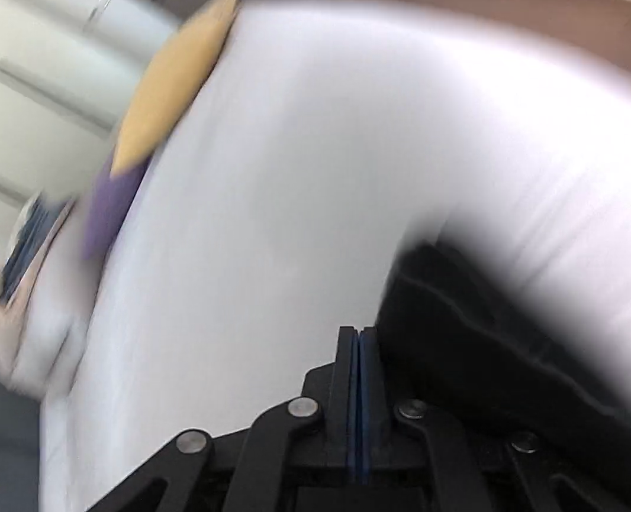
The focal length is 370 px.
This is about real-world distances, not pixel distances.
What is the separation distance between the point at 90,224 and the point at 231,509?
1.262 meters

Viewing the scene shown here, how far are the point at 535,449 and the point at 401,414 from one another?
32mm

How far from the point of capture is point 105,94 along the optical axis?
6.796 feet

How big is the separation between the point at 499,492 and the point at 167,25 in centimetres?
330.4

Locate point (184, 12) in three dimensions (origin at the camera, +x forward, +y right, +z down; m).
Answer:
(2.390, -1.145, -1.970)

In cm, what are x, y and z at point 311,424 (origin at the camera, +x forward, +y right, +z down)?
(7.7, -0.2, 3.8)

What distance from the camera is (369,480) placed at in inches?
2.63

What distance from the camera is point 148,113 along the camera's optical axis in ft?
2.565

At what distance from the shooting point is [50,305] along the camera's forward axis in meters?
0.973

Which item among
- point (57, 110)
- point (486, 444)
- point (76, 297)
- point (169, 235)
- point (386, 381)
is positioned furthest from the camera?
point (57, 110)

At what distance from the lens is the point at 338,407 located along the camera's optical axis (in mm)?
84

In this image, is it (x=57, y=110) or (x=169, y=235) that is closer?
(x=169, y=235)

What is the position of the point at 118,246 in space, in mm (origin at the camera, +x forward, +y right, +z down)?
(1006, -607, -22)

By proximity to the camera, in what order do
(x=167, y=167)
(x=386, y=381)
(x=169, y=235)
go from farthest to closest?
(x=167, y=167)
(x=169, y=235)
(x=386, y=381)

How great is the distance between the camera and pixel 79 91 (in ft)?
6.474

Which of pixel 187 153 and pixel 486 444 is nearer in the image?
pixel 486 444

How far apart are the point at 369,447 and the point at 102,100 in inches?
108.51

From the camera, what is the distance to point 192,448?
0.222 feet

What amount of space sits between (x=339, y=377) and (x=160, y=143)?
939 mm

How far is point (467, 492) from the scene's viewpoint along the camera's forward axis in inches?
2.00

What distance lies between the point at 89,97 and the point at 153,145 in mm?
1844

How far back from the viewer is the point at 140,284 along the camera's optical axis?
596 mm

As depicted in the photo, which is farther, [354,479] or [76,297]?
[76,297]
